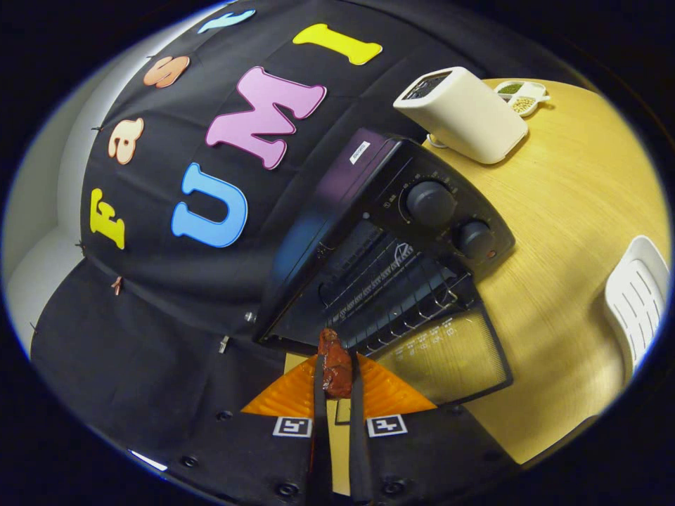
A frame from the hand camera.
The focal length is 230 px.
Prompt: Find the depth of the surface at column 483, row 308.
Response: Depth: 21.8 cm.

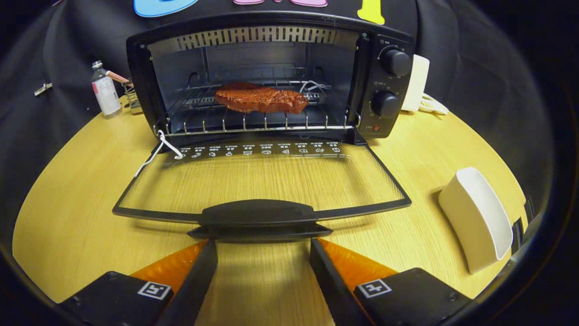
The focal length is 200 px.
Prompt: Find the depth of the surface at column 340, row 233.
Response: Depth: 16.8 cm.

